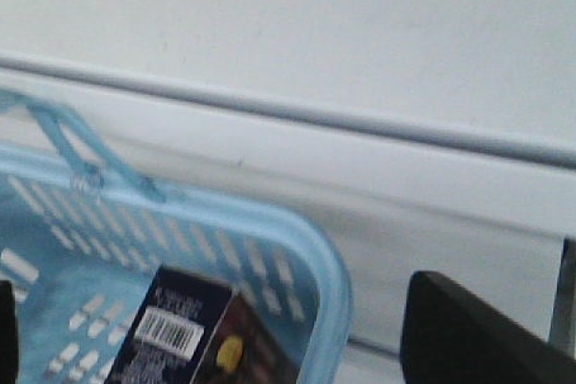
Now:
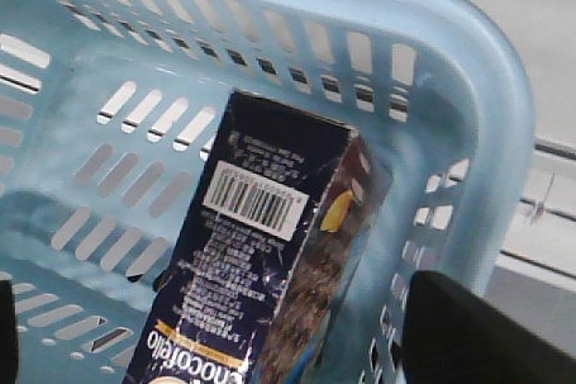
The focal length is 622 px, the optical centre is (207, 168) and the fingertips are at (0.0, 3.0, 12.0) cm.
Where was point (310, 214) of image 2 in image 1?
[205, 341]
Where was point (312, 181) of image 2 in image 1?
[207, 318]
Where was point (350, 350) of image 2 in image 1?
out of view
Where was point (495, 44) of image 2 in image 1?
[325, 247]
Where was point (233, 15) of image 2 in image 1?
[171, 233]
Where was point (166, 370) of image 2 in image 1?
out of view
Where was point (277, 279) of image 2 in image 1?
out of view
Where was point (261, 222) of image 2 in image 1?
[172, 345]
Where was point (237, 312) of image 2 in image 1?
out of view
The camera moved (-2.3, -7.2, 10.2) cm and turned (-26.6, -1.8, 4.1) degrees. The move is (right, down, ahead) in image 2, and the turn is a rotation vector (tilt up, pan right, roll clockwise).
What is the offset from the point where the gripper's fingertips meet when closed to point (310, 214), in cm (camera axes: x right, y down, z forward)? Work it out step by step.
Same point in image 1: (205, 341)
Lens distortion: small
With the camera's turn undone = (205, 341) rotated by (26.6, 1.8, -4.1) degrees = (227, 46)
Disparity in y = 46 − 214 = -168 px
Pixels from centre = 46 − 168 = -122 px
Depth = (focal length × move down − pixels from centre × move ahead) / disparity = (622 × (-7.2) − (-122) × 10.2) / (-168) = (-4478.4 − (-1244.4)) / (-168) = -3234 / (-168) = 19.2 cm
Right of the camera = (x − centre x) × depth / focal length = (310 − 207) × 19.2 / 622 = 3.2 cm
Down from the camera = (y − centre y) × depth / focal length = (214 − 168) × 19.2 / 622 = 1.4 cm
From the fingertips = (right, down, depth) − fingertips = (3.2, 1.4, 19.2) − (0.0, 3.0, 12.0) = (3.2, -1.6, 7.2) cm
If I closed now, would that point be between the fingertips? no
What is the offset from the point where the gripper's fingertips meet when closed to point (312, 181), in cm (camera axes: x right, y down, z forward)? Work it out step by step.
Same point in image 1: (207, 318)
Lens distortion: small
With the camera's turn undone = (207, 318) rotated by (26.6, 1.8, -4.1) degrees = (227, 23)
Disparity in y = 23 − 181 = -158 px
Pixels from centre = 23 − 168 = -145 px
Depth = (focal length × move down − pixels from centre × move ahead) / disparity = (622 × (-7.2) − (-145) × 10.2) / (-158) = (-4478.4 − (-1479)) / (-158) = -2999.4 / (-158) = 19.0 cm
Right of the camera = (x − centre x) × depth / focal length = (312 − 207) × 19.0 / 622 = 3.2 cm
Down from the camera = (y − centre y) × depth / focal length = (181 − 168) × 19.0 / 622 = 0.4 cm
From the fingertips = (right, down, depth) − fingertips = (3.2, 0.4, 19.0) − (0.0, 3.0, 12.0) = (3.2, -2.6, 7.0) cm
If I closed now, would that point be between the fingertips? no
